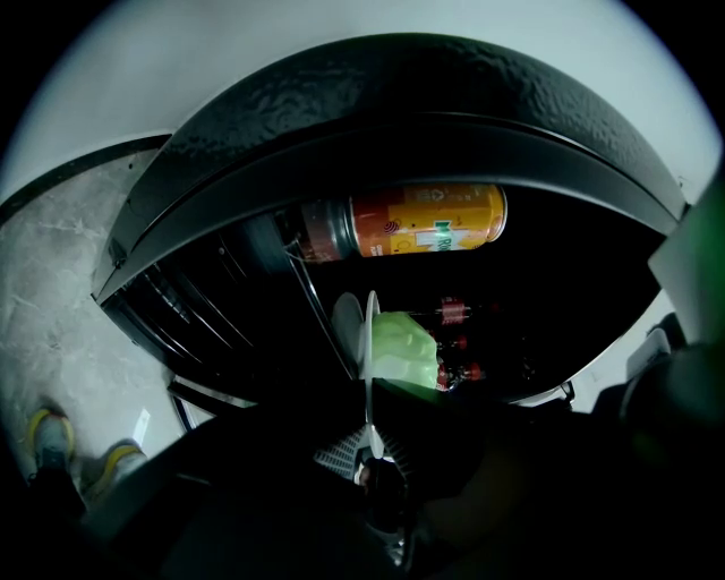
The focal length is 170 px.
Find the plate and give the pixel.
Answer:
(368,340)

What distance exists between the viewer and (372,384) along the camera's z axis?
0.303ft

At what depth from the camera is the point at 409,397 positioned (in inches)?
2.63

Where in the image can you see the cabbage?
(407, 349)

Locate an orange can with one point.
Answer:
(428, 223)
